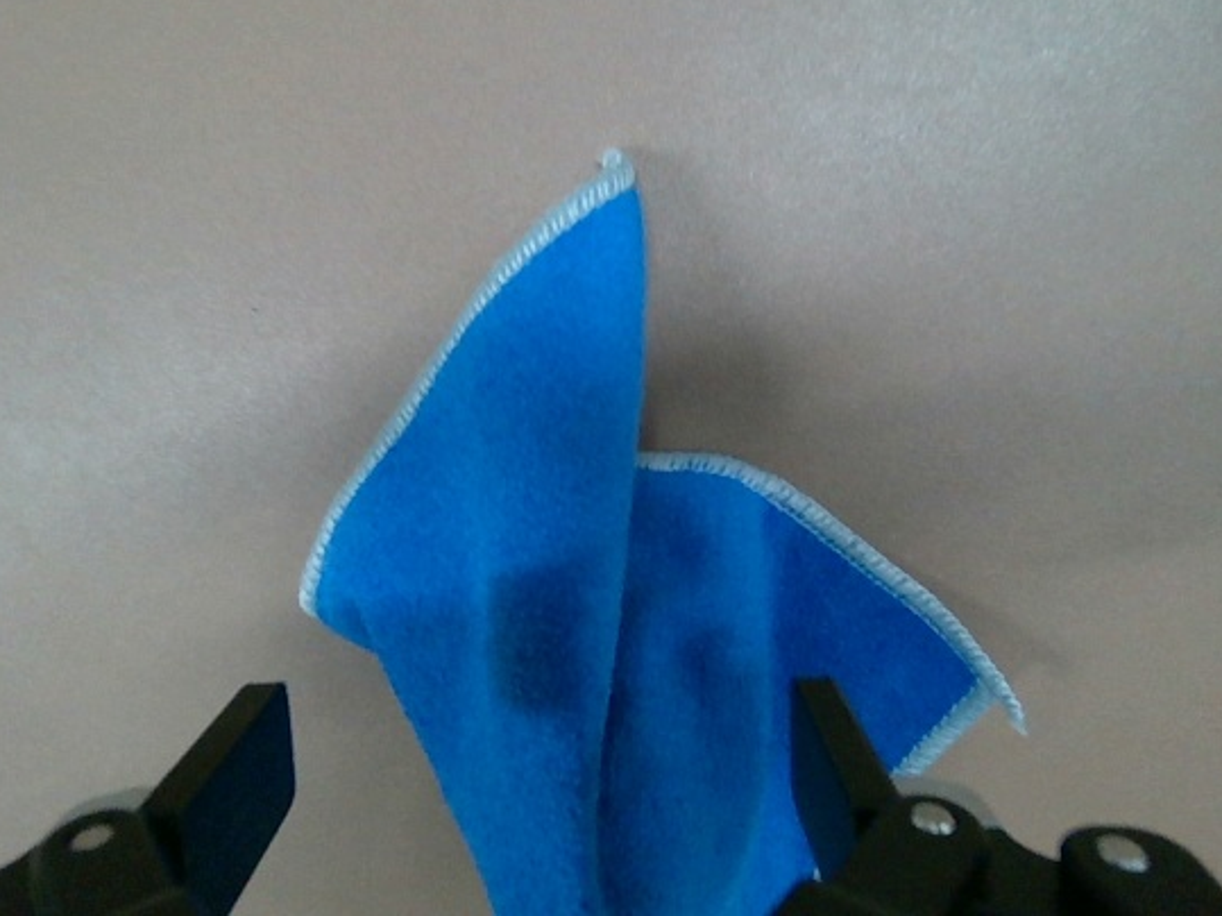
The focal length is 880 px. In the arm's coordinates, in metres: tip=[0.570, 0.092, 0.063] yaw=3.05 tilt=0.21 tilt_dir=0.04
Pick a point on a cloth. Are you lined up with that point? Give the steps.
Cloth: at (592, 620)
Spot straight below the gripper: (552, 677)
Gap right in the picture ≈ 0.006 m
Gap up in the picture ≈ 0.009 m
Picture right, in the arm's axes = (cos(yaw), sin(yaw)) = (cos(3.05), sin(3.05)) = (-0.996, 0.091)
Picture up, in the arm's axes = (-sin(yaw), cos(yaw)) = (-0.091, -0.996)
Move = gap right × picture right + gap up × picture up = 0.006 × (-0.996, 0.091) + 0.009 × (-0.091, -0.996) = (-0.007, -0.008) m
Target = tip + move = (0.570, 0.092) + (-0.007, -0.008) = (0.563, 0.084) m
Distance to move = √((-0.007)² + (-0.008)²) = 0.011 m
Lined up (within 0.02 m)? 0.011 < 0.02, so yes
